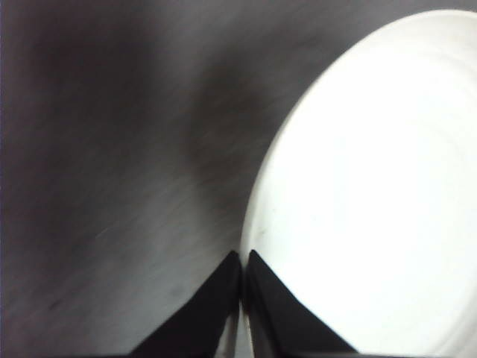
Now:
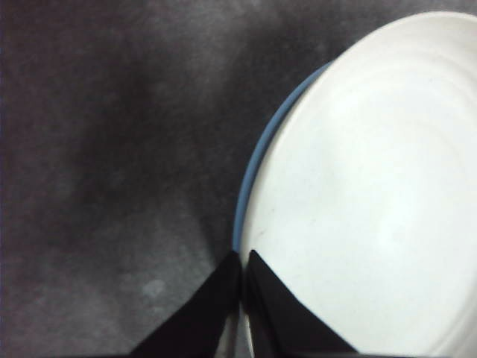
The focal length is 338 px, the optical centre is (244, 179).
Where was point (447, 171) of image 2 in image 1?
out of view
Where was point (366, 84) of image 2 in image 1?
out of view
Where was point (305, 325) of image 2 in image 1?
on the gripper
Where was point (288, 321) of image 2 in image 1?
on the gripper
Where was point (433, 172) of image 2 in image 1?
out of view
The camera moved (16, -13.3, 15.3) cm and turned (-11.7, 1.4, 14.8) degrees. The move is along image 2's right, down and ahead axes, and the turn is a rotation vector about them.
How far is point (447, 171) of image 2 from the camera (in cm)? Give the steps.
In image 1: out of view, so can't triangulate
Depth by eye ≈ 18.5 cm
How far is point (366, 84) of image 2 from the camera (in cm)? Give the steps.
In image 1: out of view, so can't triangulate
Depth by eye ≈ 14.5 cm
